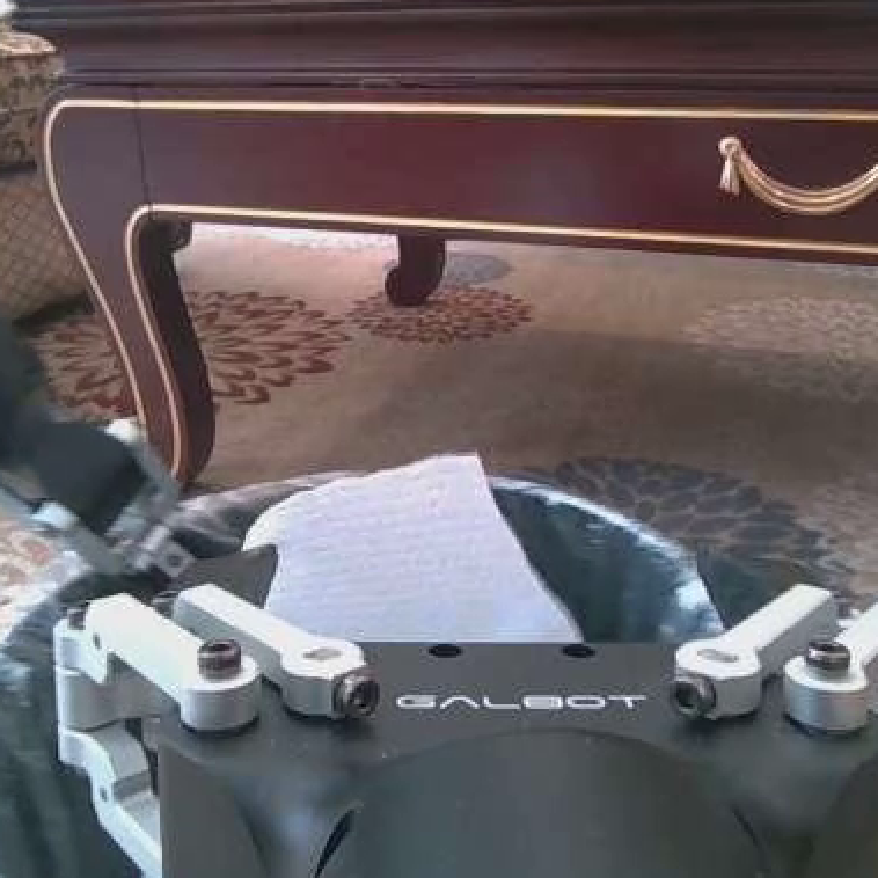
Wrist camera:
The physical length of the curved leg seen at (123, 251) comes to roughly 37.0 cm.
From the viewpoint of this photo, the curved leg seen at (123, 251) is 85.1 cm away.
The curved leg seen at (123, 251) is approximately 8.1 cm in width.
